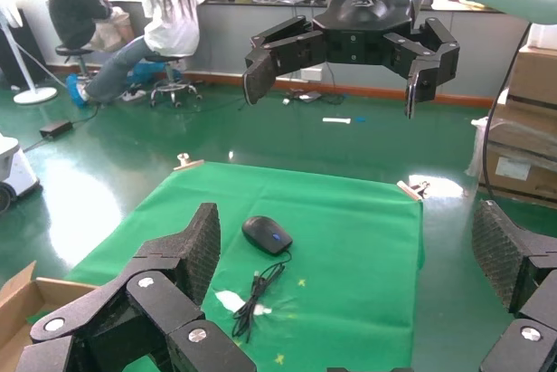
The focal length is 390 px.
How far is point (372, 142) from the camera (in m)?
2.533
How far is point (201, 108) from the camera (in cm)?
297.1
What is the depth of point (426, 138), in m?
2.575
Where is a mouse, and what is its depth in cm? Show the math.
Location: (267, 234)
Edge pixels: (247, 220), (286, 249)
Size in the image = √((286 − 247)² + (249 − 220)²) = 49 px
True size ≈ 9.2 cm
Depth = focal length × true size / size in the image = 390 × 9.2 / 49 = 73.2 cm
